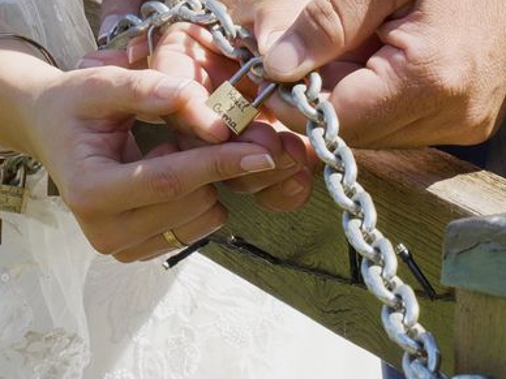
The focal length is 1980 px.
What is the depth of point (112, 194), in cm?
95.5
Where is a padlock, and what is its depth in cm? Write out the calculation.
Position in the image: (238, 102)
Opposite edges: (224, 123), (262, 59)
Size in pixels = sqrt((262 - 224)^2 + (123 - 59)^2) = 74 px
Actual size: about 3.5 cm
Distance from the camera = focal length * actual size / size in pixels = 1980 * 3.5 / 74 = 93.6 cm
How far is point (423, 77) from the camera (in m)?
0.91
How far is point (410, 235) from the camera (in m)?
0.95
